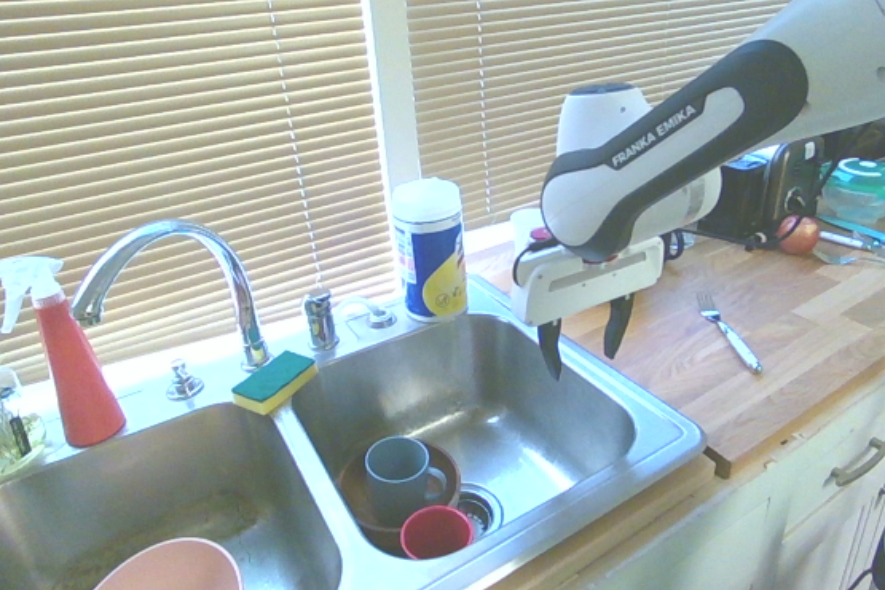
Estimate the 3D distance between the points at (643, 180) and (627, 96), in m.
0.16
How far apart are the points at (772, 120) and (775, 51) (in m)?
0.04
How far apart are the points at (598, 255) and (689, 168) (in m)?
0.12
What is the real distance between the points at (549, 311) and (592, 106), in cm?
23.3
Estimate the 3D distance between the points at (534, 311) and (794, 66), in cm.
37.9
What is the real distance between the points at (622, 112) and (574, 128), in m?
0.05
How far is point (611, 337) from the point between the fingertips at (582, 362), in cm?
4.8
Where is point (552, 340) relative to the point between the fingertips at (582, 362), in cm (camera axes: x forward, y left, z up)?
-5.6, 4.6, 3.8
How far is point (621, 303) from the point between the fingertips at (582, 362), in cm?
9.1
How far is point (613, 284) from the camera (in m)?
0.74
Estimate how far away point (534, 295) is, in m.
0.69
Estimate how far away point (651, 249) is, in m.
0.75
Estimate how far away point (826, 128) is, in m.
0.43
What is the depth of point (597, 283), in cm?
73.0
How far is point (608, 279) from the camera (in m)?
0.74
